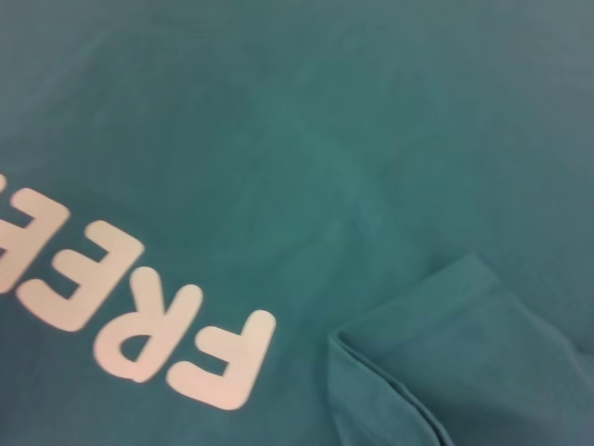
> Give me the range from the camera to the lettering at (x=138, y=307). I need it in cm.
25.9 cm
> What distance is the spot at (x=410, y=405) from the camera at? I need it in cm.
23.5 cm
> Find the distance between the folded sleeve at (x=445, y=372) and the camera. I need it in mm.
252 mm
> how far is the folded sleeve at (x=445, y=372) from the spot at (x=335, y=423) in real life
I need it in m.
0.055 m
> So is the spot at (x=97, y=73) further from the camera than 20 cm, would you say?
Yes
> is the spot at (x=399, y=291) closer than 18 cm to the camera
No
